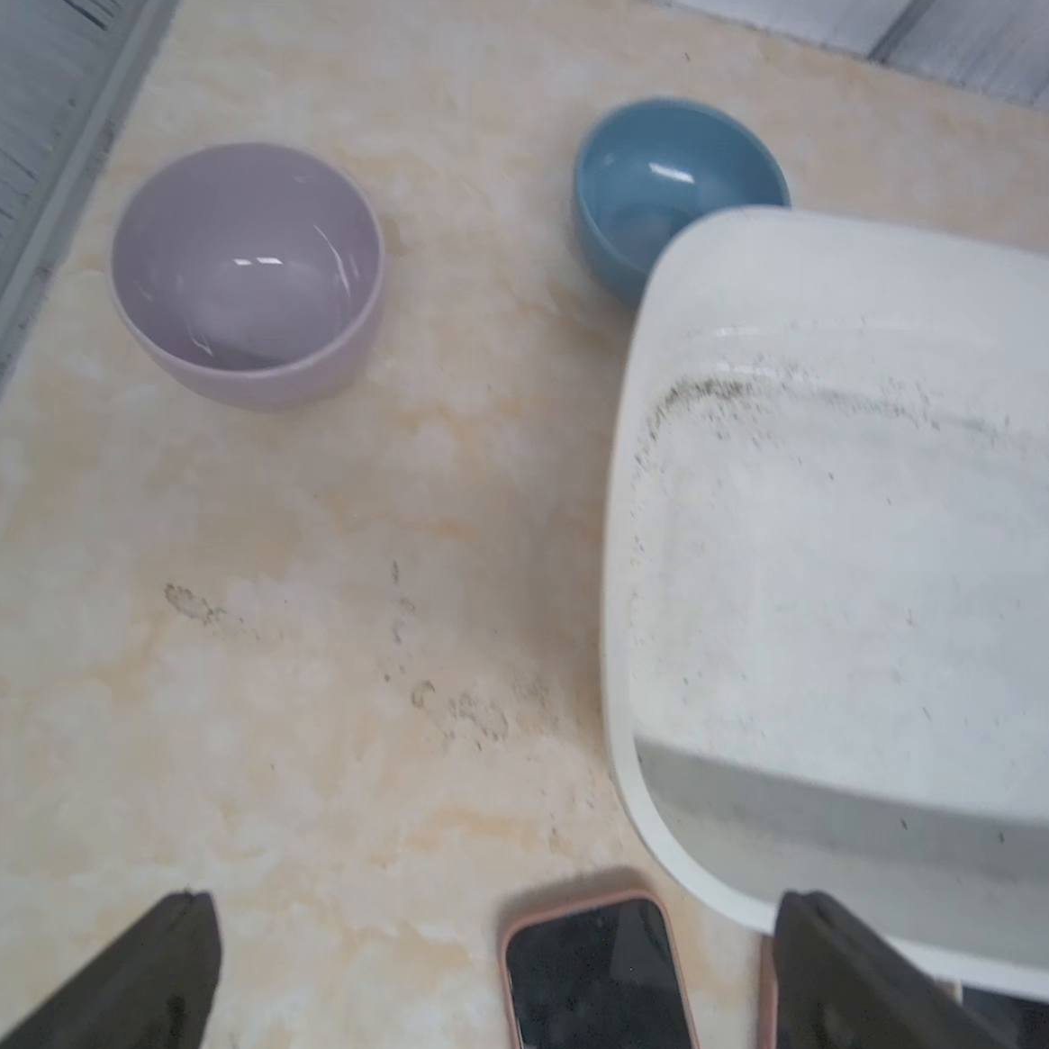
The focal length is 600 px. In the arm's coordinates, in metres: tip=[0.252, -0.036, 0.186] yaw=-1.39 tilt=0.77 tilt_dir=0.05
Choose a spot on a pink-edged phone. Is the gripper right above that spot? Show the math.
Pink-edged phone: pixel (599, 987)
Where the gripper would land: (425, 806)
Offset right in the image ~ 0.072 m
Offset up in the image ~ -0.066 m
Image right, in the arm's axes = (cos(yaw), sin(yaw)) = (cos(-1.39), sin(-1.39)) = (0.180, -0.984)
Image up, in the arm's axes = (-sin(yaw), cos(yaw)) = (0.984, 0.180)
Move = offset right * image right + offset up * image up = 0.072 * (0.180, -0.984) + (-0.066) * (0.984, 0.180) = (-0.052, -0.083) m
Target = tip + move = (0.252, -0.036) + (-0.052, -0.083) = (0.200, -0.119) m
Length of the move = sqrt((-0.052)**2 + (-0.083)**2) = 0.098 m
Lined up (within 0.02 m)? 0.098 >= 0.02, so no
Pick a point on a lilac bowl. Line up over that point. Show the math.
Lilac bowl: pixel (248, 275)
Where the gripper would land: (425, 806)
Offset right in the image ~ -0.095 m
Offset up in the image ~ 0.242 m
Image right, in the arm's axes = (cos(yaw), sin(yaw)) = (cos(-1.39), sin(-1.39)) = (0.180, -0.984)
Image up, in the arm's axes = (-sin(yaw), cos(yaw)) = (0.984, 0.180)
Move = offset right * image right + offset up * image up = -0.095 * (0.180, -0.984) + 0.242 * (0.984, 0.180) = (0.221, 0.137) m
Target = tip + move = (0.252, -0.036) + (0.221, 0.137) = (0.473, 0.101) m
Length of the move = sqrt(0.221**2 + 0.137**2) = 0.260 m
Lined up before the move (within 0.02 m)? 0.260 >= 0.02, so no
